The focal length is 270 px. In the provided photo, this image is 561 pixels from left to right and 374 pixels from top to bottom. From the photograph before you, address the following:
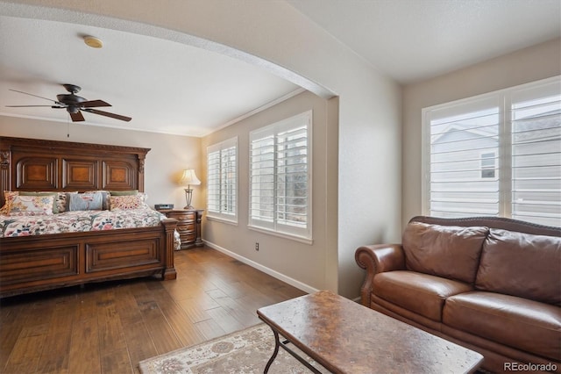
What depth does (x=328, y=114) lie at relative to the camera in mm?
2756

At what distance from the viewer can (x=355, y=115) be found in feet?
9.18

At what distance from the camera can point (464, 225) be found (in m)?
2.64

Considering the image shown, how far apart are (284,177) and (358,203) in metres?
1.22

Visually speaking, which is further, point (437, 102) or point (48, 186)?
point (48, 186)

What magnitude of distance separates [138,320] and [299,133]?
2.70 m

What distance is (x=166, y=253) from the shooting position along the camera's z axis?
3.83 metres

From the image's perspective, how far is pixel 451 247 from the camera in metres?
2.42

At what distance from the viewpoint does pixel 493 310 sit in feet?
5.69

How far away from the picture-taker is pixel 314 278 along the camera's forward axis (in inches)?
128

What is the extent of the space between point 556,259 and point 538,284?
0.69ft

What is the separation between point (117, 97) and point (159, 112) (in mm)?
801

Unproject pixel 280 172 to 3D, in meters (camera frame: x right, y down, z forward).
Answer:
(0.01, -0.20, 3.82)

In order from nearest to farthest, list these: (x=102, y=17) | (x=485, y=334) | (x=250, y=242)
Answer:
(x=102, y=17)
(x=485, y=334)
(x=250, y=242)

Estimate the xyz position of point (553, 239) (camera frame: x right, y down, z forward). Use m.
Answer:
(2.01, 0.38, 2.01)

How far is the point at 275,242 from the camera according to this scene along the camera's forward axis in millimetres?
3896

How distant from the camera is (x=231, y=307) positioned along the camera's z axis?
114 inches

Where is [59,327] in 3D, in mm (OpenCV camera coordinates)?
(-1988, 1255, 2455)

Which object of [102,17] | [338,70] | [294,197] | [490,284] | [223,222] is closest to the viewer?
[102,17]

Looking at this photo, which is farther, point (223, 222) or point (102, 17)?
point (223, 222)

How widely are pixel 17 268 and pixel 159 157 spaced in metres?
3.37

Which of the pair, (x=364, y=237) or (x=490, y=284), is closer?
(x=490, y=284)

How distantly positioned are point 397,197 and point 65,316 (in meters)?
3.75
